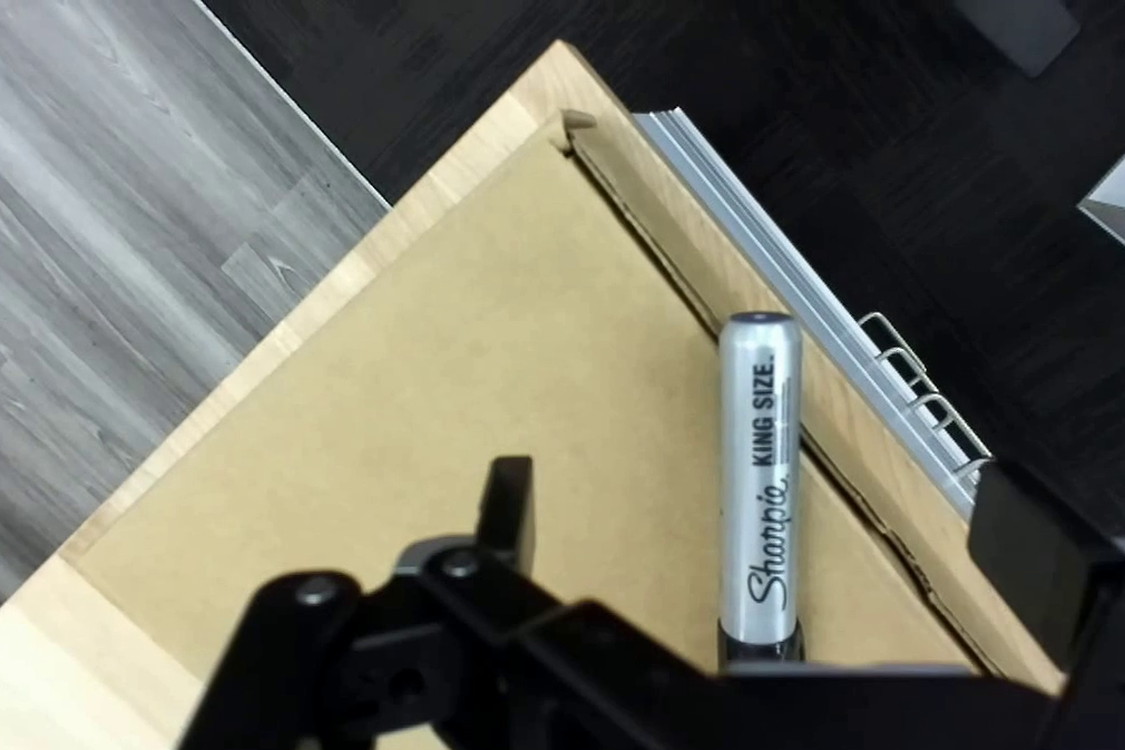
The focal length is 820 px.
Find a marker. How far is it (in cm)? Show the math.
Position in the image: (759, 480)
Endpoints: (721, 488), (798, 487)
Span in pixels = √((798 − 721)² + (488 − 487)²) = 77 px
Actual span ≈ 2.0 cm
Depth = focal length × actual span / span in pixels = 820 × 2.0 / 77 = 21.3 cm
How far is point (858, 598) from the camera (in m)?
0.243
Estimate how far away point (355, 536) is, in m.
0.252
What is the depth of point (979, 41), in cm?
101.7
